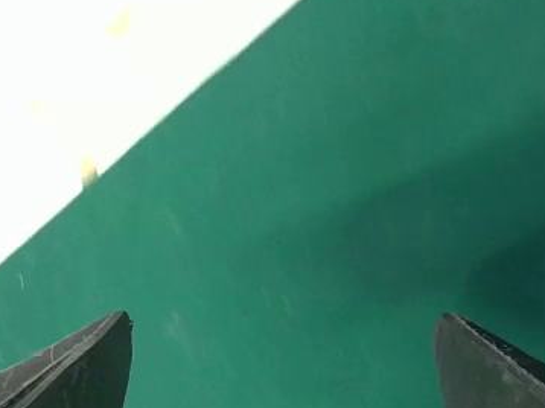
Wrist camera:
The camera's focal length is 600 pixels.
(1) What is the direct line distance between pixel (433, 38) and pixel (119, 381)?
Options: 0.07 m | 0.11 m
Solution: 0.11 m
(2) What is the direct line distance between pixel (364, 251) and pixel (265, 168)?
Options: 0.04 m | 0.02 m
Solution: 0.04 m
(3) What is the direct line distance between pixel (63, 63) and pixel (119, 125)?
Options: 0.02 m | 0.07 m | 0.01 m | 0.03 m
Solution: 0.03 m
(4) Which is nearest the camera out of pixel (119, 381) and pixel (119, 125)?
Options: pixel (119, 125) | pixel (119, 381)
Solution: pixel (119, 381)
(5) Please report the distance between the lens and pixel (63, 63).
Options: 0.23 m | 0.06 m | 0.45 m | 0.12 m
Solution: 0.23 m
